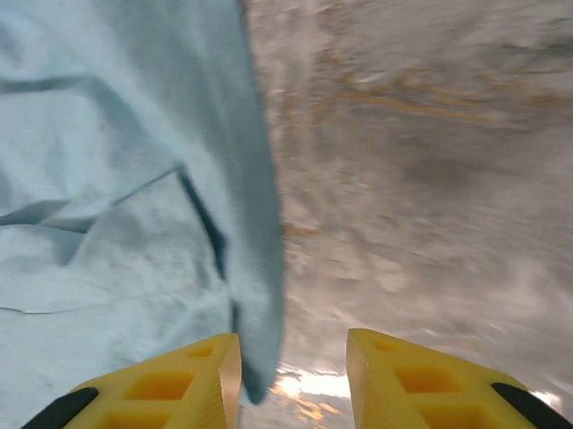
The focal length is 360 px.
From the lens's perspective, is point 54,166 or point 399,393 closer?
point 399,393

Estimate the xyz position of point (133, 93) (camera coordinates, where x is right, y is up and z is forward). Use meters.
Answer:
(-0.062, 0.049, 0.144)

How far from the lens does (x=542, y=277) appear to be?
12.1 centimetres

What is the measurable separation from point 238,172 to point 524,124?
105mm

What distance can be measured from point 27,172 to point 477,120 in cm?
19.9

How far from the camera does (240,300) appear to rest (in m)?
0.15

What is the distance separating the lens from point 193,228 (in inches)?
5.95

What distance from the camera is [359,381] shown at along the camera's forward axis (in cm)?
8.0

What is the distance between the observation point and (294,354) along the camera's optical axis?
154mm

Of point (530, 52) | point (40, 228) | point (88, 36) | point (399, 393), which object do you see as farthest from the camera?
point (40, 228)

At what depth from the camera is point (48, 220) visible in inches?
6.69

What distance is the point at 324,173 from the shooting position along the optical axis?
145mm

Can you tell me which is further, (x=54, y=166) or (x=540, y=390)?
(x=54, y=166)

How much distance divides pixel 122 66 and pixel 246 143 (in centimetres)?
5.8

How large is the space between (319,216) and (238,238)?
3.5 centimetres

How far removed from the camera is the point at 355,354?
8.3 cm

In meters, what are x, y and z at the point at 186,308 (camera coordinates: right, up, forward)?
(-0.043, -0.041, 0.156)

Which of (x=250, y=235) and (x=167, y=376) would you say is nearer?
(x=167, y=376)

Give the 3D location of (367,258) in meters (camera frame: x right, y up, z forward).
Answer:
(0.032, -0.018, 0.141)

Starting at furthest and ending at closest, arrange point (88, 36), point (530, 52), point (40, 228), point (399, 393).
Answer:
point (40, 228)
point (88, 36)
point (530, 52)
point (399, 393)

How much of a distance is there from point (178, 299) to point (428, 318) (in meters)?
0.10

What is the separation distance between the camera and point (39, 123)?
0.17 metres
